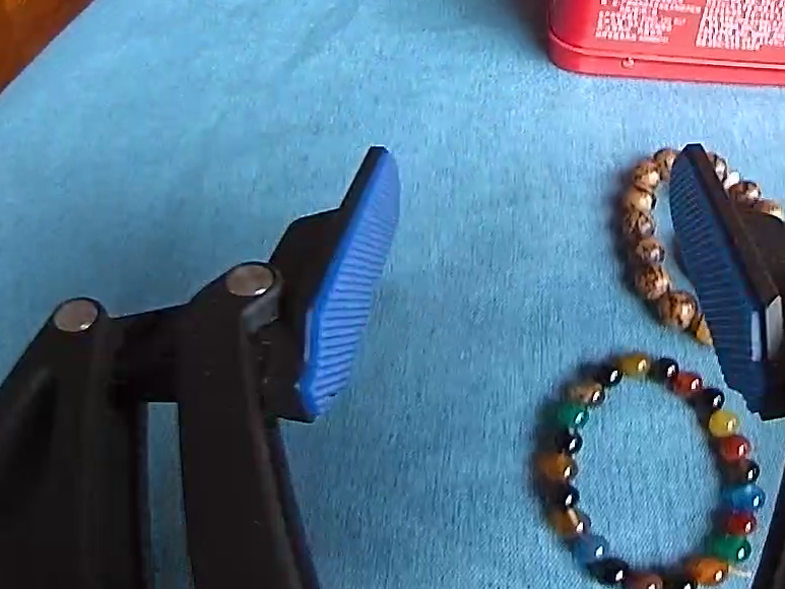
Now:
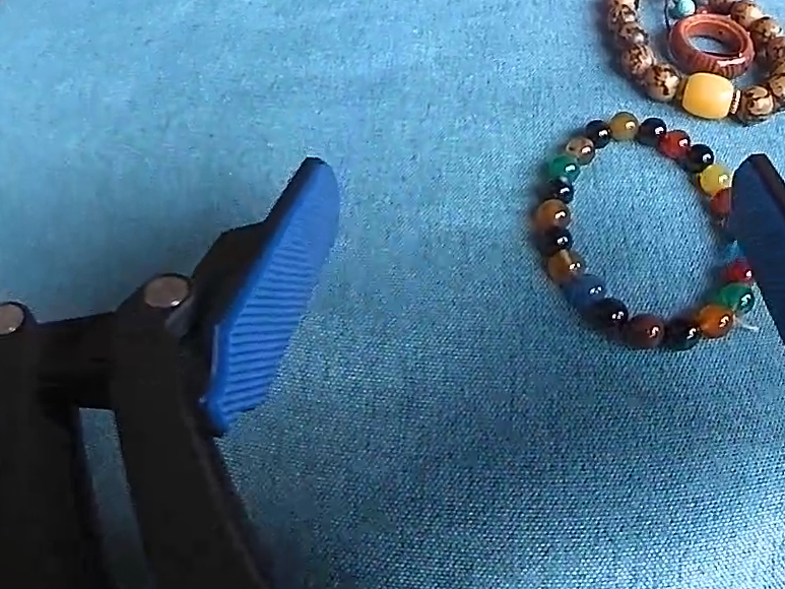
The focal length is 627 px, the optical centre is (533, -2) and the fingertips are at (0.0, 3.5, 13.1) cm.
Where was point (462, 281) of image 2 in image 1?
[470, 534]
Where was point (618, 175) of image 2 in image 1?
[626, 417]
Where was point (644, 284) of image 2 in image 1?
[647, 533]
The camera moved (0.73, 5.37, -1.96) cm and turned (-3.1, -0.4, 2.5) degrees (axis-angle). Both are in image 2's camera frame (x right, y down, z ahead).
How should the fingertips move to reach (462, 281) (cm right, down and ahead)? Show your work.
Match in image 1: (470, 534)
Lens distortion: too large to triangulate
Depth ≈ 13.0 cm
Right of the camera ≈ -1.6 cm
Down from the camera ≈ 6.4 cm
Offset = (right, down, depth) − fingertips = (-1.6, 6.4, 13.0) − (0.0, 3.5, 13.1) = (-1.6, 2.9, -0.1) cm
Between the fingers? no
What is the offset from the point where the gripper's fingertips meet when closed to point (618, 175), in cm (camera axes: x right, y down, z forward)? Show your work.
Match in image 1: (626, 417)
Lens distortion: too large to triangulate
Depth ≈ 16.1 cm
Right of the camera ≈ 2.2 cm
Down from the camera ≈ 4.7 cm
Offset = (right, down, depth) − fingertips = (2.2, 4.7, 16.1) − (0.0, 3.5, 13.1) = (2.2, 1.2, 3.0) cm
Between the fingers? no
